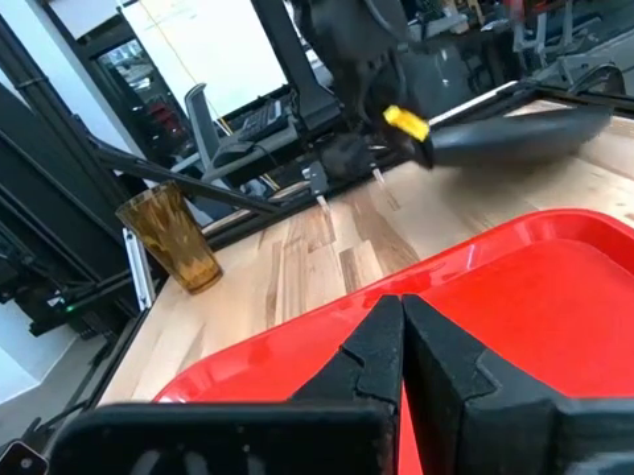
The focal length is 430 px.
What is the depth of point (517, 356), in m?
0.303
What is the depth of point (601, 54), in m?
3.203
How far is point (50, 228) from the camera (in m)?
2.536
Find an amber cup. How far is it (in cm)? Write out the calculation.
Location: (153, 213)
Edge pixels: (152, 252), (197, 227)
Span in pixels = √((197 − 152)² + (252 − 227)²) = 51 px
Real span ≈ 7.1 cm
Distance from the camera = focal length × real span ÷ span in pixels = 430 × 7.1 ÷ 51 = 59.9 cm
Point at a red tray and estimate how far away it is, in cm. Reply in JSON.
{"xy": [617, 322], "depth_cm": 29.2}
